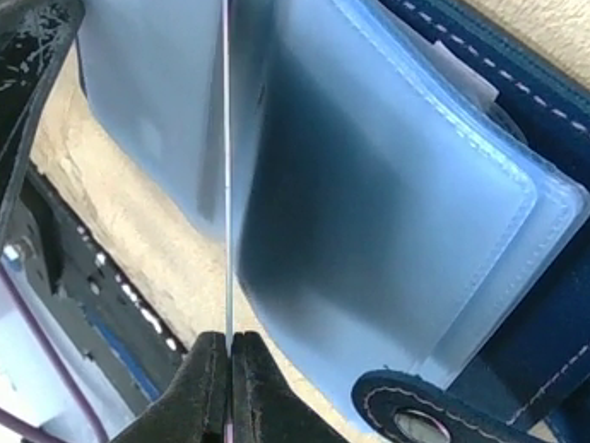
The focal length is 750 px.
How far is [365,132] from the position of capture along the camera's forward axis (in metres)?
0.123

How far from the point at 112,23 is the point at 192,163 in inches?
1.49

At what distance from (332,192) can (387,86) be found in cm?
3.0

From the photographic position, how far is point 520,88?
105mm

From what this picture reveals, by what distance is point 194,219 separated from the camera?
0.639 feet

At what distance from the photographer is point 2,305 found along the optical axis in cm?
60.3

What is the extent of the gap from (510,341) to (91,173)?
0.196m

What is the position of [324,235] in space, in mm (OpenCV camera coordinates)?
(5, 3, 148)

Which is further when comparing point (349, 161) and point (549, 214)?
point (349, 161)

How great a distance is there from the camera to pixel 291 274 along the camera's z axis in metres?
0.168

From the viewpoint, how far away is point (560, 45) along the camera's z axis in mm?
104

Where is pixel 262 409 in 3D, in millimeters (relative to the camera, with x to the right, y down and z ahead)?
(-4, 25, 97)

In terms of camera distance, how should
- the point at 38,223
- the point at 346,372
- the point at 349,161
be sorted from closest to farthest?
the point at 349,161 < the point at 346,372 < the point at 38,223

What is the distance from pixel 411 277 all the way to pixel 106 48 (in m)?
0.101

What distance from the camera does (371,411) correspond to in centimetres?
13.0

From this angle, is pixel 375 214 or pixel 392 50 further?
pixel 375 214

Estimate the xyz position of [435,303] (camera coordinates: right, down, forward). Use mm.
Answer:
(23, 14, 127)

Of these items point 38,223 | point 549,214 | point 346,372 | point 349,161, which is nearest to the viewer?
point 549,214

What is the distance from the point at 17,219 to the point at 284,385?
0.294m

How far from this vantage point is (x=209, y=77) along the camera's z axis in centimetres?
15.6

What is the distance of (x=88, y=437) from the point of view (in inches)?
22.11

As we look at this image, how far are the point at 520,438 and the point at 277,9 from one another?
0.081 m

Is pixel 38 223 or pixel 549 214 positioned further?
pixel 38 223
